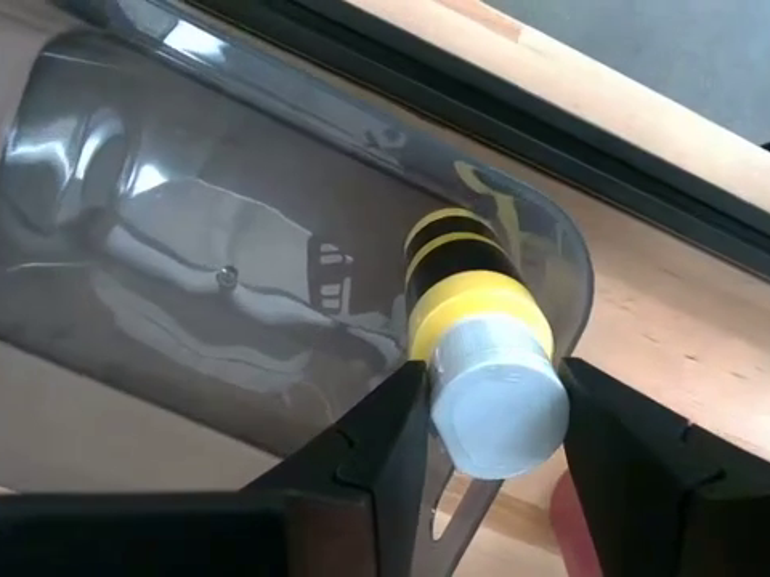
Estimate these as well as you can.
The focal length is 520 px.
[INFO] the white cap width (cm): 2
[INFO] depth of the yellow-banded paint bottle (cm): 10
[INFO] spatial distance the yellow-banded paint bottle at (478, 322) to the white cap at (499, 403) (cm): 2
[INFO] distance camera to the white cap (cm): 9
